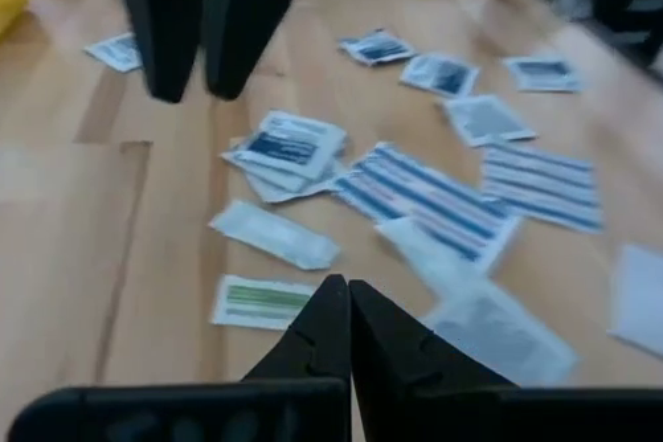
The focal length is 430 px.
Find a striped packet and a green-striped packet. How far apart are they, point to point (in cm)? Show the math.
Striped packet: at (540, 183), depth ≈ 23.6 cm
Green-striped packet: at (258, 303), depth ≈ 17.5 cm
Difference in the image plane ≈ 15.8 cm
Depth difference = 23.6 − 17.5 = 6.1 cm
Straight-line distance = √(difference in the image plane² + depth difference²) = √(15.8² + 6.1²) = 16.9 cm
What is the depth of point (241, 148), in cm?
24.2
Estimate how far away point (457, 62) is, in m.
0.326
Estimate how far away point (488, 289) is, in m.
0.183
